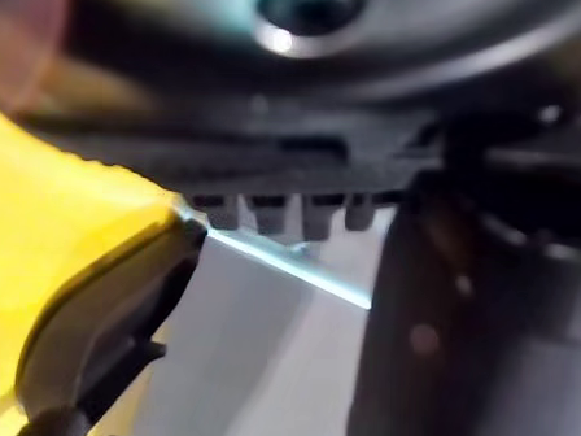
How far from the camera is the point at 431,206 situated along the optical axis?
0.182 feet

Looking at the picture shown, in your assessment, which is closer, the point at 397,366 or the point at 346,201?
the point at 397,366

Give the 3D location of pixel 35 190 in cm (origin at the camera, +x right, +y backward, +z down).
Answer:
(-11.9, -18.4, -1.2)

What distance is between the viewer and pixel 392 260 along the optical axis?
2.42 inches

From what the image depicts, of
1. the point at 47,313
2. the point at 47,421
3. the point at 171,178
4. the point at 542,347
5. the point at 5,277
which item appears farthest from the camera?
the point at 47,313

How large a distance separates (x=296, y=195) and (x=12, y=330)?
0.682ft

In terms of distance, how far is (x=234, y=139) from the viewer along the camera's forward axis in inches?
2.51

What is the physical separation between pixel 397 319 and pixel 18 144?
171 mm

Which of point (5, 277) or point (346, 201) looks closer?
point (346, 201)

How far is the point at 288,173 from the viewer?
0.075 m

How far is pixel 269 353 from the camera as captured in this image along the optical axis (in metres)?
0.692

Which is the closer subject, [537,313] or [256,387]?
[537,313]

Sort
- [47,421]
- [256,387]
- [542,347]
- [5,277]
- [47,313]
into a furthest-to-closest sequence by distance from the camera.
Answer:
[256,387] > [47,313] > [5,277] > [47,421] > [542,347]

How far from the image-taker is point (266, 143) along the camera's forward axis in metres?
0.064

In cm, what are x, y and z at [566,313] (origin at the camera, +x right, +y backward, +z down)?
(3.1, -4.2, 1.1)

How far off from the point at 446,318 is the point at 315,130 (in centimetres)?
3.4

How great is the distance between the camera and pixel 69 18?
0.056 meters

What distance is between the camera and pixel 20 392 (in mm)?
232

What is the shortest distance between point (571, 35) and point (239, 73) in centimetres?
4.3

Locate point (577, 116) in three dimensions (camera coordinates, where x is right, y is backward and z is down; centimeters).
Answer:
(4.0, -5.7, -1.4)

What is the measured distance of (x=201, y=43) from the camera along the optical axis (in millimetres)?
56

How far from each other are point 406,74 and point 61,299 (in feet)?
0.871

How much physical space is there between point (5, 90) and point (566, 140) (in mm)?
82
